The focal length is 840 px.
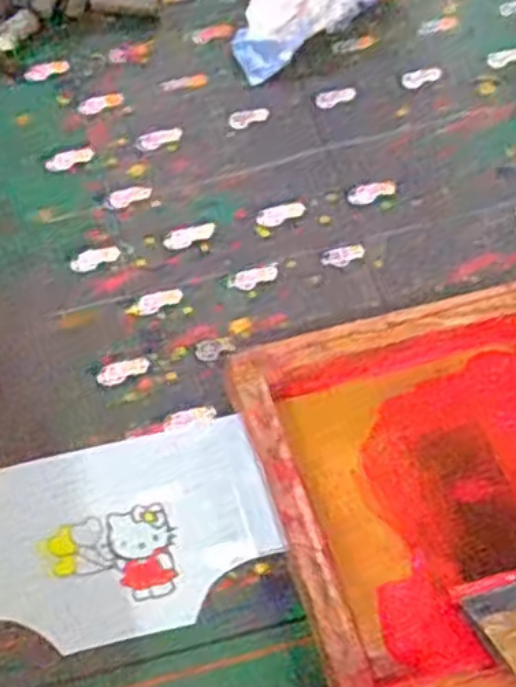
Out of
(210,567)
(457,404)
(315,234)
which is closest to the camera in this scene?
(210,567)

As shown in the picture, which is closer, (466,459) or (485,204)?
(466,459)

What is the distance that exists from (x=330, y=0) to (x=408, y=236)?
0.745 ft

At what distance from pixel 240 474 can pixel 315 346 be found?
10.2 centimetres

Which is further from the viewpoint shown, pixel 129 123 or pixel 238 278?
pixel 129 123

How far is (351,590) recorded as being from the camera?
54.5 centimetres

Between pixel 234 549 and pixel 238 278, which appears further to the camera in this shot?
pixel 238 278

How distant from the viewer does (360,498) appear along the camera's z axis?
0.579 meters

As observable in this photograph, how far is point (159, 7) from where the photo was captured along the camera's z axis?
785 mm

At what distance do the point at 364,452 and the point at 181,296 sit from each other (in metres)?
0.181

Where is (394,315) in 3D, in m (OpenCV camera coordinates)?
(0.095, -0.019, 0.608)

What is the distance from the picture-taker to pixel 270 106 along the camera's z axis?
0.731 metres

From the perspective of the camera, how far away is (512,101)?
0.741 meters

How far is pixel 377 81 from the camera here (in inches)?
29.52

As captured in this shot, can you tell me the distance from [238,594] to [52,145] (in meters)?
0.407

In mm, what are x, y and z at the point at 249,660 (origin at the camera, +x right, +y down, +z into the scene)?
(-5, 203, 525)

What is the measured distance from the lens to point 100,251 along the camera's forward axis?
66.1 cm

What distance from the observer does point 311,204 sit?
691 mm

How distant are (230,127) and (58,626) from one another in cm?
42.8

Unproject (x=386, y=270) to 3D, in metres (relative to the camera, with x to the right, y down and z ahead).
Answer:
(0.098, -0.055, 0.664)

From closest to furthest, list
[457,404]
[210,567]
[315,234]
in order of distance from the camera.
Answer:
[210,567]
[457,404]
[315,234]

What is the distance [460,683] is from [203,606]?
0.164m

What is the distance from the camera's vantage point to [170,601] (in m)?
0.541
